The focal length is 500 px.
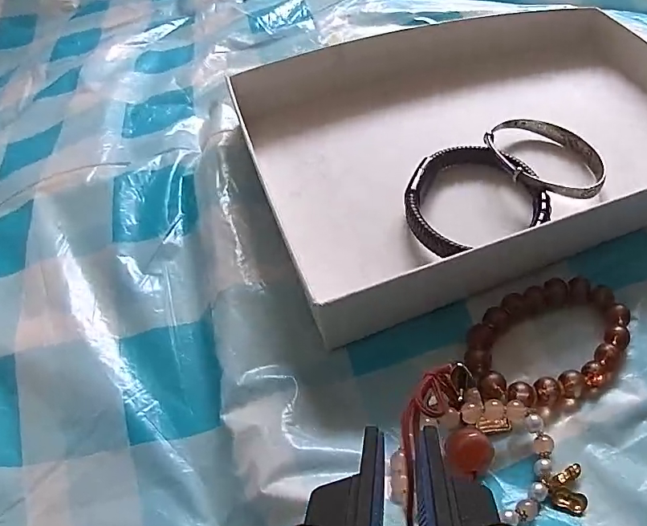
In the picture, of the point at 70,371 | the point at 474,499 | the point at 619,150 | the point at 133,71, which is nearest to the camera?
the point at 474,499

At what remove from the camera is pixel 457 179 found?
10.12 inches

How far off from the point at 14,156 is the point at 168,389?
260 mm

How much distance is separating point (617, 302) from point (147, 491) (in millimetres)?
226

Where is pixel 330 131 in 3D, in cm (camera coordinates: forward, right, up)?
(29.5, 0.3, 8.0)

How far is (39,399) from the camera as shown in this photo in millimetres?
199

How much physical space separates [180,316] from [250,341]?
4.6 centimetres

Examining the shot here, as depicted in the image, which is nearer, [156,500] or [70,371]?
[156,500]

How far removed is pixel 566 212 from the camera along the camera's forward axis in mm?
232

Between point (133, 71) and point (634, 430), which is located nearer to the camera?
point (634, 430)

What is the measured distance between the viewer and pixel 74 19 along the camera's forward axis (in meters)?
0.527

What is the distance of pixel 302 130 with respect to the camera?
0.981 ft

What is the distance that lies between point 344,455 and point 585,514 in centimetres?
9.2

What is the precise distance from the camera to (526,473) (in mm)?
159

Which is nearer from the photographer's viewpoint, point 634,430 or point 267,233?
point 634,430

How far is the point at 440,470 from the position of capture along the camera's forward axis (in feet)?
0.314

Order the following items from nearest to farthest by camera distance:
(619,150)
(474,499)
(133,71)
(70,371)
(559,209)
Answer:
(474,499)
(70,371)
(559,209)
(619,150)
(133,71)

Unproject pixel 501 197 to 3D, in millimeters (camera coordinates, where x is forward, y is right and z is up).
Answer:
(246, 92, 36)

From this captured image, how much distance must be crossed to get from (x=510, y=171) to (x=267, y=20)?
0.291 meters

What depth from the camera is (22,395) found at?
0.200 m

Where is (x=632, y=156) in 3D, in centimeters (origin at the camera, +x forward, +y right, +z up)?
(25.7, 18.7, 7.1)

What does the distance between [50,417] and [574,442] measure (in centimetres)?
22.6

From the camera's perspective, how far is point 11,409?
0.195 m
